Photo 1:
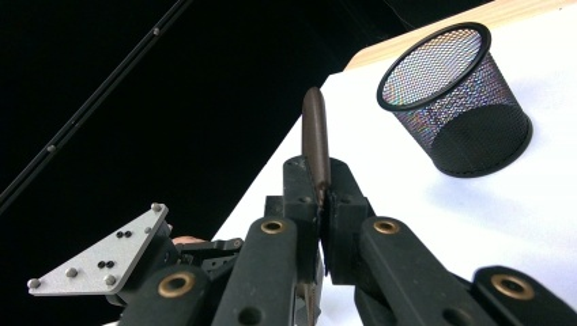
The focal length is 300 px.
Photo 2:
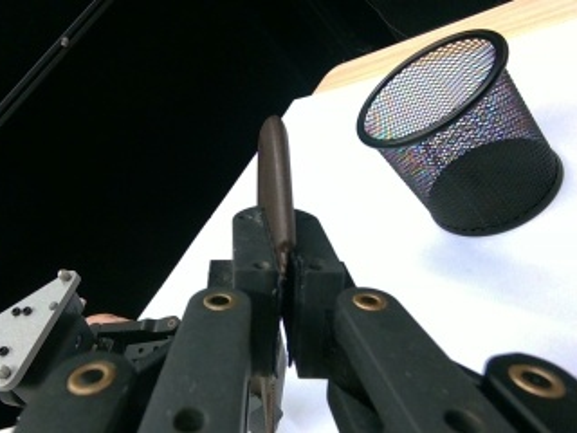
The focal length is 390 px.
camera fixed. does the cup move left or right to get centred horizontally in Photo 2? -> left
